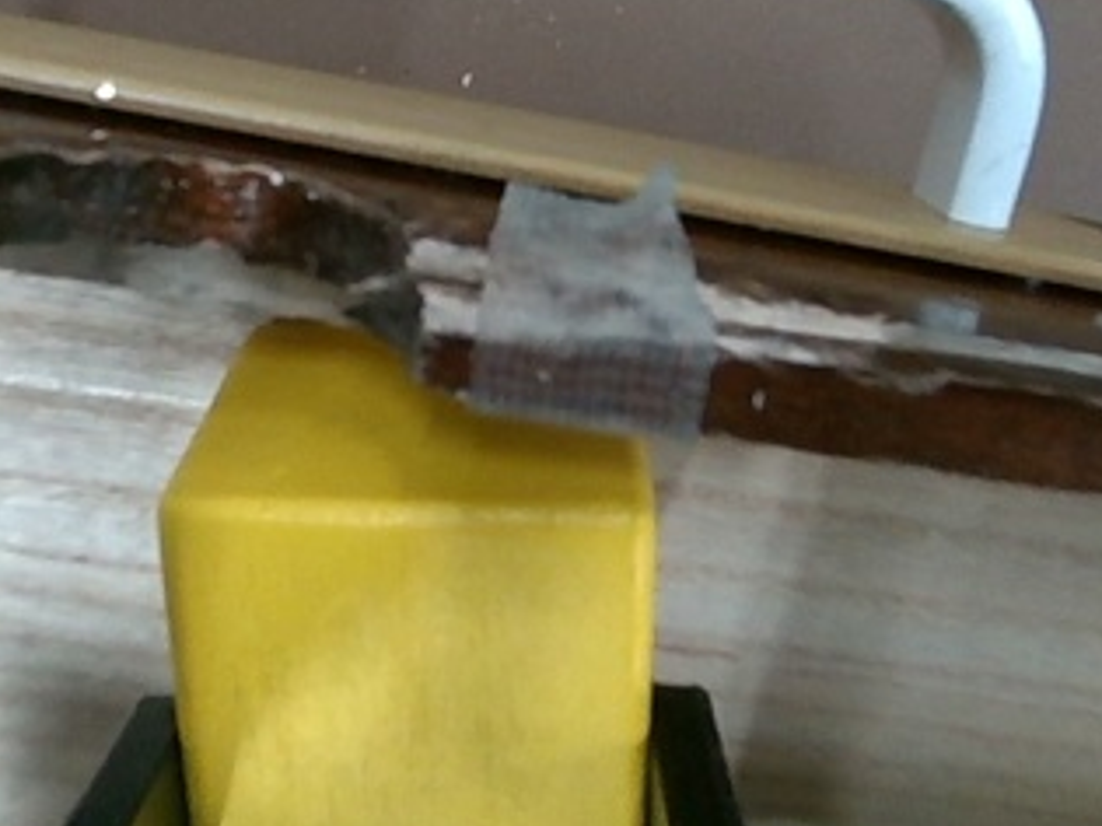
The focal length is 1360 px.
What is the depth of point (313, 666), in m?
0.134
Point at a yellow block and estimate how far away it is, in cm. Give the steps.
Pixel: (411, 579)
Edge pixels: (169, 612), (652, 612)
Size in pixels = 652 − 169 = 483 px
Physical size ≈ 4.8 cm
Depth = focal length × physical size / size in pixels = 1360 × 4.8 / 483 = 13.5 cm
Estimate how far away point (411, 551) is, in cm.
13.0
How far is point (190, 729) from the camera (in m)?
0.138
